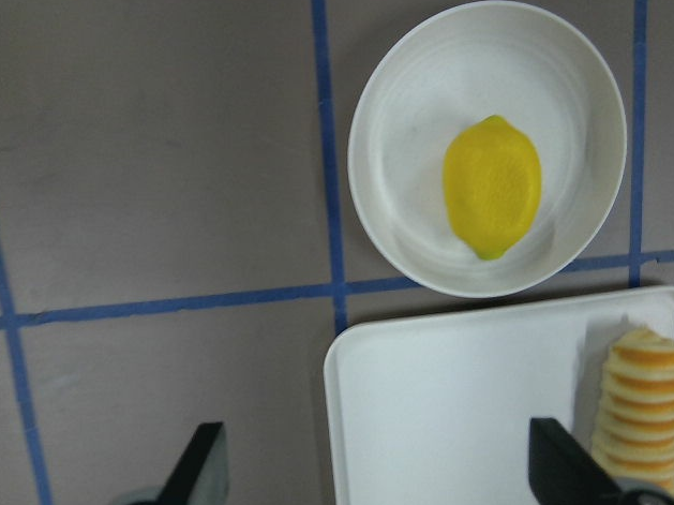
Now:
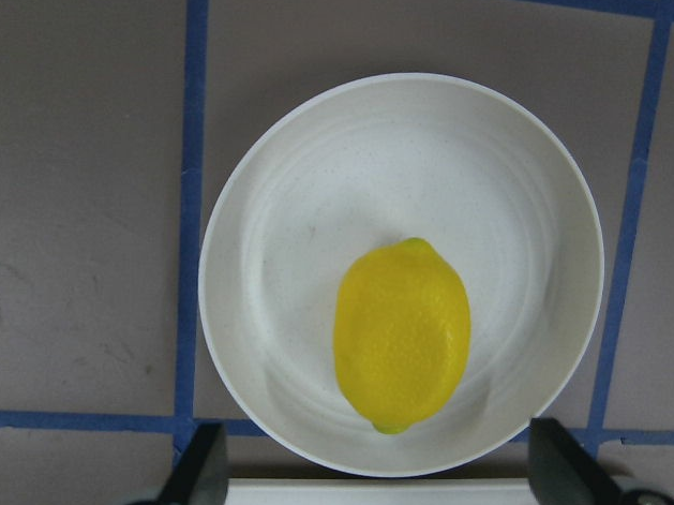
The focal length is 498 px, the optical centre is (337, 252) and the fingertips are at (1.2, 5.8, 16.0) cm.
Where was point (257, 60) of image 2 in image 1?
[362, 14]
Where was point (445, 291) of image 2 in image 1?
[521, 143]
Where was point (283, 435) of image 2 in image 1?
[417, 276]
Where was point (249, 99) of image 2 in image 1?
[359, 42]
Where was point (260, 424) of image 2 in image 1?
[404, 270]
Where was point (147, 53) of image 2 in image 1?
[286, 22]
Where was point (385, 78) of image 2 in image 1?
[455, 10]
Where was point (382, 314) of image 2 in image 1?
[483, 163]
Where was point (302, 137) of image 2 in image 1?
[402, 62]
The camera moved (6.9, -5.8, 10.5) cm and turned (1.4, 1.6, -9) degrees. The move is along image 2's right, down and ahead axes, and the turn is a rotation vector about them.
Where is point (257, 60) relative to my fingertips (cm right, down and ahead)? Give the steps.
In image 1: (362, 14)
Lens distortion: small
Corrected for the turn = (362, 14) rotated by (-1.4, -1.6, 9) degrees = (383, 35)
Parallax in x = 383 - 257 = 126 px
Pixels from centre = 383 - 337 = 46 px
Depth = (focal length * move right - pixels from centre * move ahead) / parallax = (498 * 6.9 - 46 * 10.5) / 126 = (3436.2 - 483) / 126 = 2953.2 / 126 = 23.4 cm
Right of the camera = (x - centre x) * depth / focal length = (257 - 337) * 23.4 / 498 = -3.8 cm
Down from the camera = (y - centre y) * depth / focal length = (60 - 252) * 23.4 / 498 = -9.0 cm
From the fingertips = (right, down, depth) - fingertips = (-3.8, -9.0, 23.4) - (1.2, 5.8, 16.0) = (-5.0, -14.8, 7.4) cm
Between the fingers? no
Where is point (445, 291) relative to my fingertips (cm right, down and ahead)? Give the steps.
In image 1: (521, 143)
Lens distortion: small
Corrected for the turn = (521, 143) rotated by (-1.4, -1.6, 9) degrees = (518, 185)
Parallax in y = 185 - 291 = -106 px
Pixels from centre = 185 - 252 = -67 px
Depth = (focal length * move down - pixels from centre * move ahead) / parallax = (498 * (-5.8) - (-67) * 10.5) / (-106) = (-2888.4 - (-703.5)) / (-106) = -2184.9 / (-106) = 20.6 cm
Right of the camera = (x - centre x) * depth / focal length = (445 - 337) * 20.6 / 498 = 4.5 cm
Down from the camera = (y - centre y) * depth / focal length = (291 - 252) * 20.6 / 498 = 1.6 cm
From the fingertips = (right, down, depth) - fingertips = (4.5, 1.6, 20.6) - (1.2, 5.8, 16.0) = (3.3, -4.2, 4.6) cm
Between the fingers? no
